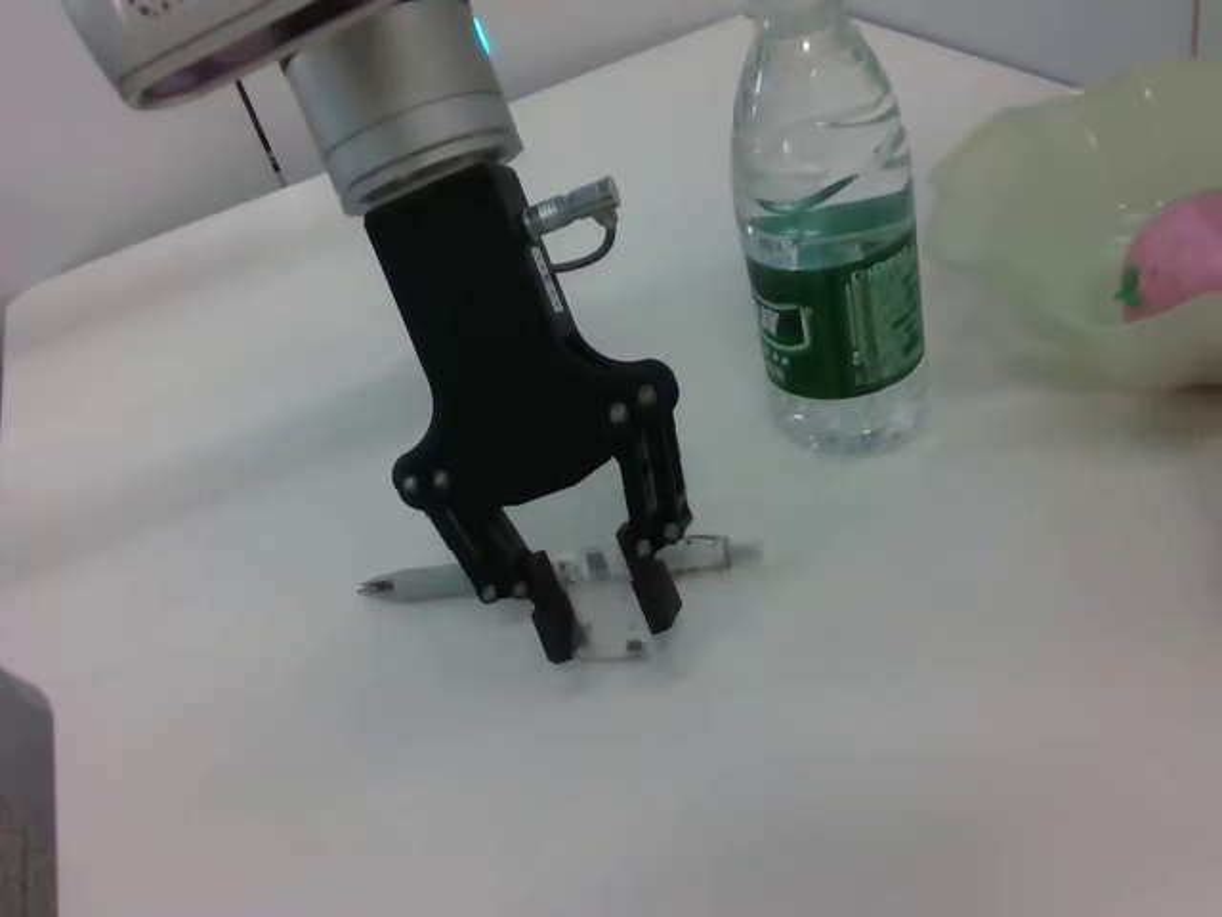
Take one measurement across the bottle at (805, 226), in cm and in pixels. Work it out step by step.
True size ≈ 5.6 cm
Endpoints: (741, 232), (912, 218)
Size in pixels = √((912 − 741)² + (232 − 218)²) = 172 px
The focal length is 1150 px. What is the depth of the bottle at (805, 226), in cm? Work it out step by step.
Depth = focal length × true size / size in pixels = 1150 × 5.6 / 172 = 37.4 cm
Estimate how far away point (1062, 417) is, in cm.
42.3
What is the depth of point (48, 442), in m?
0.587
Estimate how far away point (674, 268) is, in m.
0.582
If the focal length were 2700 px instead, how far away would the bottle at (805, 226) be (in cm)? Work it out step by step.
Depth = focal length × true size / size in pixels = 2700 × 5.6 / 172 = 87.9 cm
